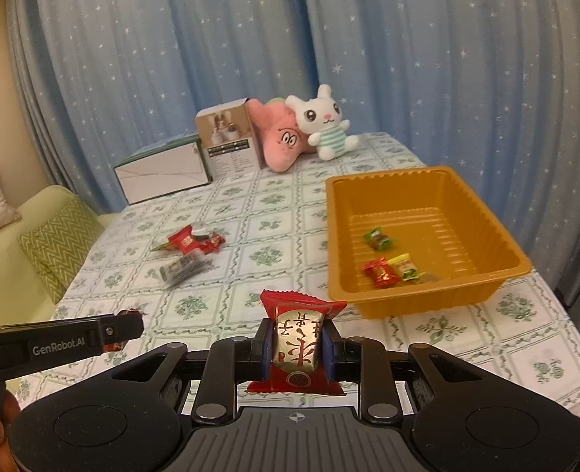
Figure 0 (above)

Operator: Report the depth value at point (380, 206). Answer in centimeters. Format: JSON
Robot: {"result_cm": 46.0}
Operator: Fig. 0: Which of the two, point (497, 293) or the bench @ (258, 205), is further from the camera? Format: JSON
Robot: {"result": "bench @ (258, 205)"}
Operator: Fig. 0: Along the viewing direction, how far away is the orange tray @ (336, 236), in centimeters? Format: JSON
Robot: {"result_cm": 33.2}
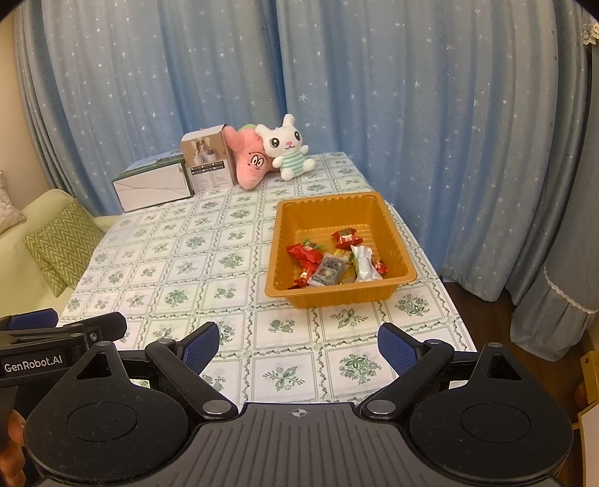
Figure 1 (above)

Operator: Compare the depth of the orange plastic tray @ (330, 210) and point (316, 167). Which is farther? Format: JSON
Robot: {"result": "point (316, 167)"}
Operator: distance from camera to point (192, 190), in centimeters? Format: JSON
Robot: {"result_cm": 82.0}
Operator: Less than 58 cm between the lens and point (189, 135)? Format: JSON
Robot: {"result": false}
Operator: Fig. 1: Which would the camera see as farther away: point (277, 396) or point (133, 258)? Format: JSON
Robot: {"result": "point (133, 258)"}
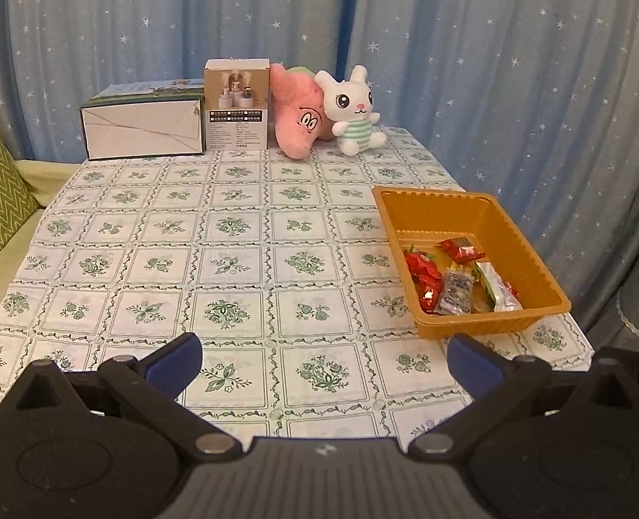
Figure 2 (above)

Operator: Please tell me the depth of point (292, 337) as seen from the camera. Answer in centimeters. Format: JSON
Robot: {"result_cm": 40.8}
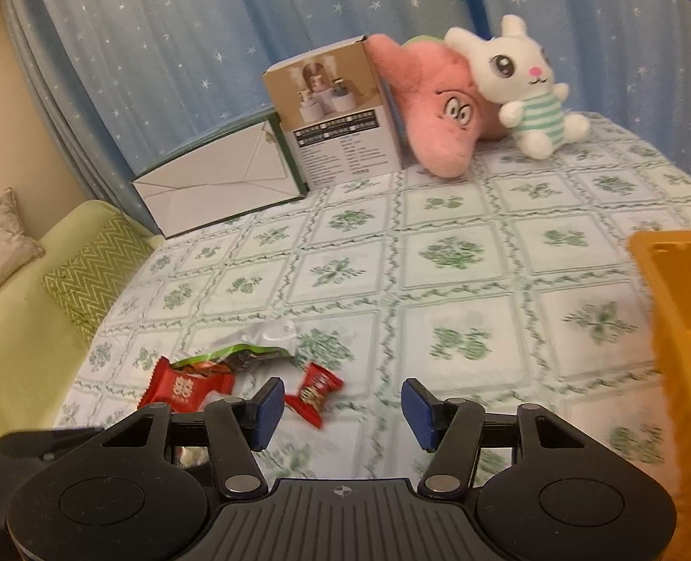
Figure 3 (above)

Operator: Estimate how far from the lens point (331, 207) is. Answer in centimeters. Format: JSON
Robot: {"result_cm": 40.2}
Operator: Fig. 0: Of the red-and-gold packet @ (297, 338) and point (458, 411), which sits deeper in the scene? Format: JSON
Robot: {"result": "red-and-gold packet @ (297, 338)"}
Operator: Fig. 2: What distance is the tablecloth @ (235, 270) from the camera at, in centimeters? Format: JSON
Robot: {"result_cm": 48.3}
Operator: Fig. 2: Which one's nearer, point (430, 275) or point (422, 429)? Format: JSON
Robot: {"result": "point (422, 429)"}
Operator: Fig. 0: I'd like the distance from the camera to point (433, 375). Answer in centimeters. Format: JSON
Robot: {"result_cm": 6.4}
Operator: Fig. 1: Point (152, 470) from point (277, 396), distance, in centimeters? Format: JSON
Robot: {"result_cm": 32.0}
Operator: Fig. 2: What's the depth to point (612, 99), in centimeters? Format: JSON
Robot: {"result_cm": 82.1}
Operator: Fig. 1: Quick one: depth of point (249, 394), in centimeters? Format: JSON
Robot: {"result_cm": 33.0}
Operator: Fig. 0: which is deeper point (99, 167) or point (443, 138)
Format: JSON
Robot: {"result": "point (99, 167)"}
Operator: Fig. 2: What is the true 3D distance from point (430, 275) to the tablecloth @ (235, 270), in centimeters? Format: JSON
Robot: {"result_cm": 25.2}
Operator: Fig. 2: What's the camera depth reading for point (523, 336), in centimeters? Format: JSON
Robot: {"result_cm": 42.3}
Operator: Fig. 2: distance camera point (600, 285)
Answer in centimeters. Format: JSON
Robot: {"result_cm": 116.2}
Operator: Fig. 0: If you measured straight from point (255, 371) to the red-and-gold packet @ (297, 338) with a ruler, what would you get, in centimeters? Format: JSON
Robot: {"result_cm": 3.5}
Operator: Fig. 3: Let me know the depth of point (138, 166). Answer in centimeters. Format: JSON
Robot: {"result_cm": 102.4}
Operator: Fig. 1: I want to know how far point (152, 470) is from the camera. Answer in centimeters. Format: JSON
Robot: {"result_cm": 3.4}
